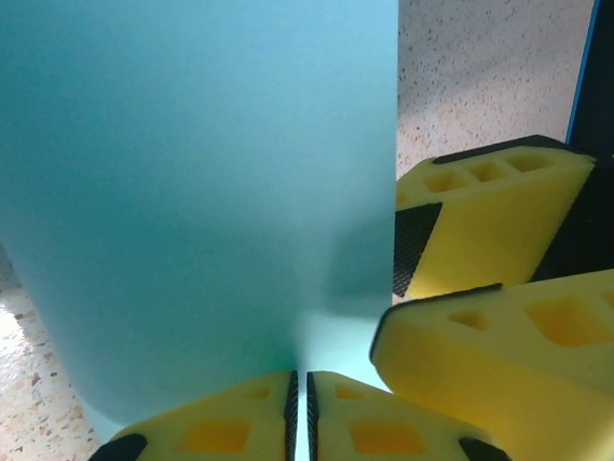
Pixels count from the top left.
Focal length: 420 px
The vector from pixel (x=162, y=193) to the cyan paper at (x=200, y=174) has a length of 0.9 centimetres.
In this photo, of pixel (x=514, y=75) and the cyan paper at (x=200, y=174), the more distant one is pixel (x=514, y=75).
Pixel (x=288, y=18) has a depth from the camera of 7.5 centimetres.
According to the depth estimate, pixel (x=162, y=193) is 8.2 centimetres from the camera.
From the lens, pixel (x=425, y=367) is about 7.1 centimetres away.
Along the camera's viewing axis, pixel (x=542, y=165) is 11.5 centimetres out.
